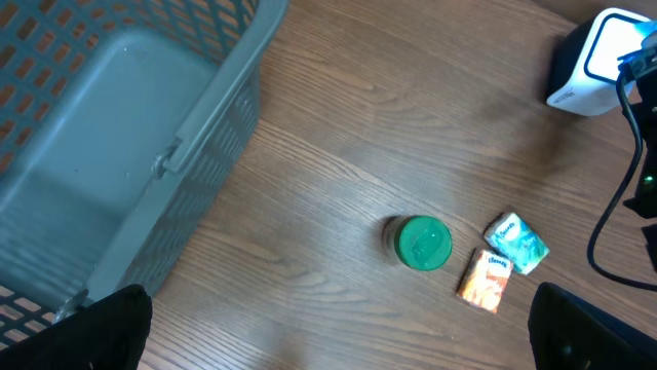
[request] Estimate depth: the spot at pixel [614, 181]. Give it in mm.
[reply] 515 mm
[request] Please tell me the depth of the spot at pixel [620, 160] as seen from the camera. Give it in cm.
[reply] 52.0 cm
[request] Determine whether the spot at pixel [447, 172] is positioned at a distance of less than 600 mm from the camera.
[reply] Yes
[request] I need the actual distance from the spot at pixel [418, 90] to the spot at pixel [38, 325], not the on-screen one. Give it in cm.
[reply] 56.6 cm
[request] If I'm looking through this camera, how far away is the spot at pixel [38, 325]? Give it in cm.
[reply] 37.1 cm
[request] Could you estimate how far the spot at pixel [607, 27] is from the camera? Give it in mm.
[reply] 447 mm
